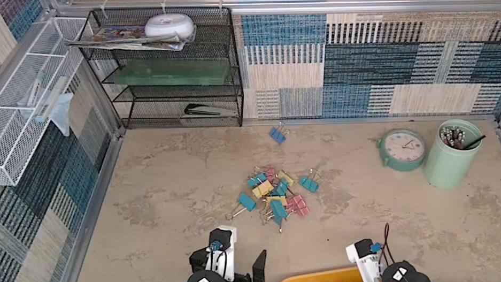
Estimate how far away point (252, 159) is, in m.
1.15
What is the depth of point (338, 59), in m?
1.11
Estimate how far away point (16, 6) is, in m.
0.84
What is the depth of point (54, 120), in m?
0.78
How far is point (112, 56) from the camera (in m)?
1.06
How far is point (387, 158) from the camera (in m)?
1.10
